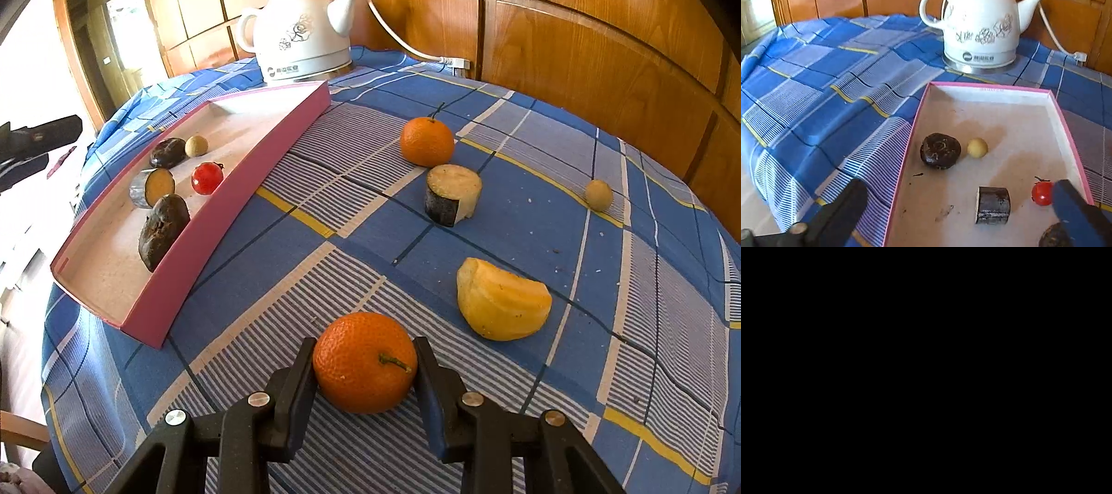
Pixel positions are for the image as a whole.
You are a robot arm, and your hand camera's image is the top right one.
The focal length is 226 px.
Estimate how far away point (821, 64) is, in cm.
45.5
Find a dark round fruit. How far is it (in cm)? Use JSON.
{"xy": [941, 151], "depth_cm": 23.7}
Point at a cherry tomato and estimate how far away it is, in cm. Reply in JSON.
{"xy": [1041, 192], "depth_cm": 20.2}
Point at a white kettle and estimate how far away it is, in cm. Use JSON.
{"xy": [982, 32], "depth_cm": 36.4}
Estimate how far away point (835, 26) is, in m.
0.63
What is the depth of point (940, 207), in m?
0.21
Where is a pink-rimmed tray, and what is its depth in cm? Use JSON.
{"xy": [1064, 132], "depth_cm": 26.0}
